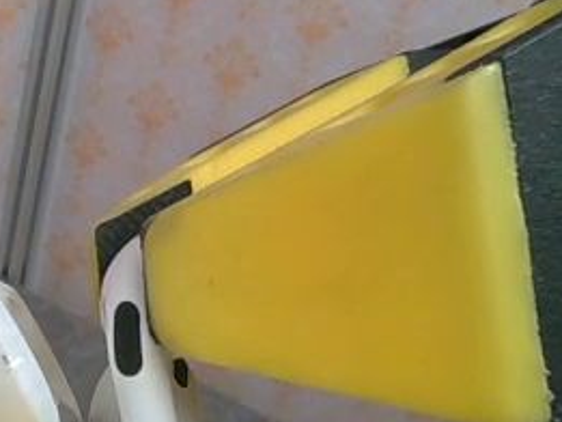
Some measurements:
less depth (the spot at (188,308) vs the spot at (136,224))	the spot at (188,308)
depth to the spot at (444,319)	0.082 metres
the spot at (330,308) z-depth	0.084 metres
